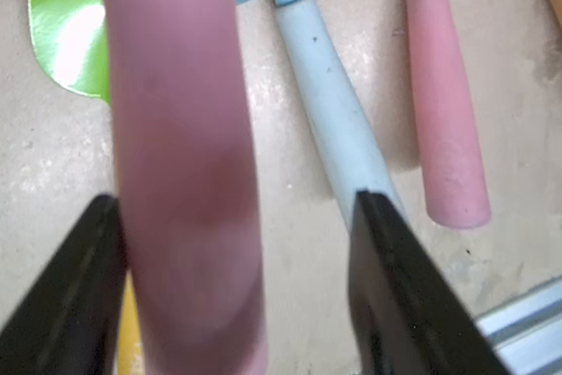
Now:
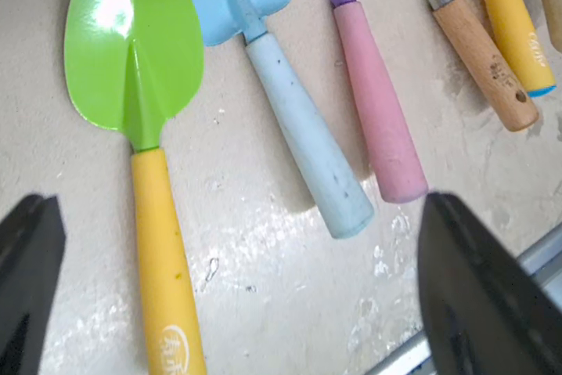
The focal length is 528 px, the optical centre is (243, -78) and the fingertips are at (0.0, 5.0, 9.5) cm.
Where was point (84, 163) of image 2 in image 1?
[57, 131]
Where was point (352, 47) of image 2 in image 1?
[420, 24]
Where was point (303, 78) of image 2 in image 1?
[346, 56]
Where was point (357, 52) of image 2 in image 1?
[425, 33]
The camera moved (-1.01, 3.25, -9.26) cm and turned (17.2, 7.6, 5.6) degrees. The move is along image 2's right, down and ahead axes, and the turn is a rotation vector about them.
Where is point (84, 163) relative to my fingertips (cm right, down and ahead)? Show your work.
Match in image 1: (57, 131)
Lens distortion: small
Corrected for the turn = (57, 131) rotated by (-17.2, -7.6, -5.6) degrees = (-39, 397)
Parallax in y = 397 - 163 = 234 px
Pixels from centre = 397 - (-78) = 475 px
Depth = (focal length × move down - pixels from centre × move ahead) / parallax = (528 × 3.25 - 475 × (-9.26)) / 234 = (1716 - (-4398.5)) / 234 = 6114.5 / 234 = 26.1 cm
Right of the camera ≈ -7.9 cm
Down from the camera ≈ 11.2 cm
From the fingertips = (right, down, depth) - fingertips = (-7.9, 11.2, 26.1) - (0.0, 5.0, 9.5) = (-7.9, 6.2, 16.6) cm
Between the fingers? no
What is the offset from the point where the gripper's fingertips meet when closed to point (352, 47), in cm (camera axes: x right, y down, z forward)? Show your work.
Match in image 1: (420, 24)
Lens distortion: small
Corrected for the turn = (420, 24) rotated by (-17.2, -7.6, -5.6) degrees = (376, 180)
Parallax in y = 180 - 47 = 133 px
Pixels from centre = 180 - (-78) = 258 px
Depth = (focal length × move down - pixels from centre × move ahead) / parallax = (528 × 3.25 - 258 × (-9.26)) / 133 = (1716 - (-2389.08)) / 133 = 4105.08 / 133 = 30.9 cm
Right of the camera ≈ 6.4 cm
Down from the camera ≈ 6.9 cm
From the fingertips = (right, down, depth) - fingertips = (6.4, 6.9, 30.9) - (0.0, 5.0, 9.5) = (6.4, 1.9, 21.4) cm
Between the fingers? no
